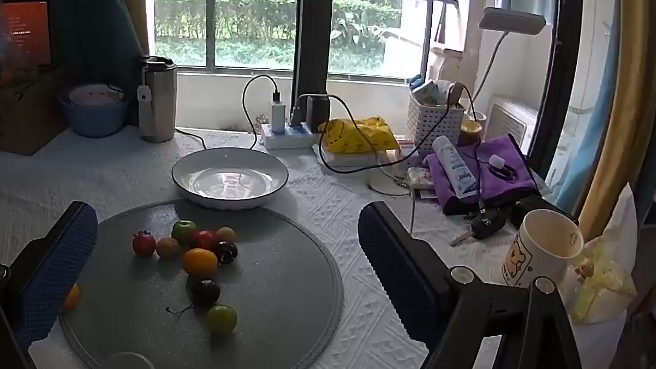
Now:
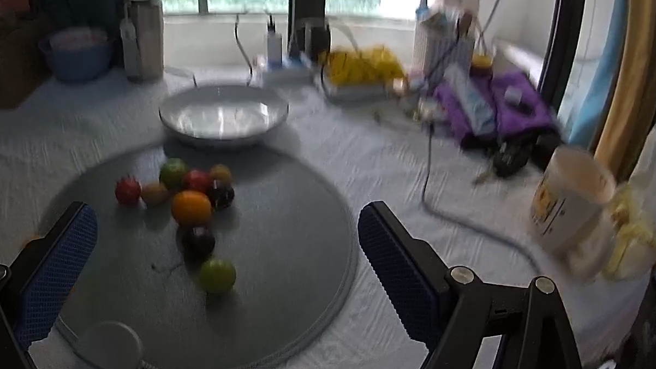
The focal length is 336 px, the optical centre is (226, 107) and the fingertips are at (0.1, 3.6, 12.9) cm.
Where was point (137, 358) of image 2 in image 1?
out of view
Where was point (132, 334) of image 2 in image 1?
[147, 363]
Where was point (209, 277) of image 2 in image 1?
[214, 320]
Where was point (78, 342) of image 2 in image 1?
[99, 368]
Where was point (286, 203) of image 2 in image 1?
[282, 261]
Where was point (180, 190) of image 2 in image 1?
[191, 247]
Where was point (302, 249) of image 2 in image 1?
[293, 300]
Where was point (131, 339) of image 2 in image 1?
[146, 367]
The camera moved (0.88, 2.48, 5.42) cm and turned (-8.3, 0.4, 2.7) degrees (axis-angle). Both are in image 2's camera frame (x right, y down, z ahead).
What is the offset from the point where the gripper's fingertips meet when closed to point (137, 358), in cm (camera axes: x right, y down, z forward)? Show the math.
Match in image 1: out of view, so can't triangulate
Depth ≈ 17.7 cm
Right of the camera ≈ -6.1 cm
Down from the camera ≈ 17.2 cm
Offset = (right, down, depth) - fingertips = (-6.1, 17.2, 17.7) - (0.1, 3.6, 12.9) = (-6.2, 13.6, 4.8) cm
Would the fingertips close on that exact spot? no
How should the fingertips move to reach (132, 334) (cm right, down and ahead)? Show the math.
Match in image 1: (147, 363)
Lens distortion: too large to triangulate
Depth ≈ 19.4 cm
Right of the camera ≈ -6.8 cm
Down from the camera ≈ 16.3 cm
Offset = (right, down, depth) - fingertips = (-6.8, 16.3, 19.4) - (0.1, 3.6, 12.9) = (-6.9, 12.7, 6.5) cm
Would the fingertips close on that exact spot? no
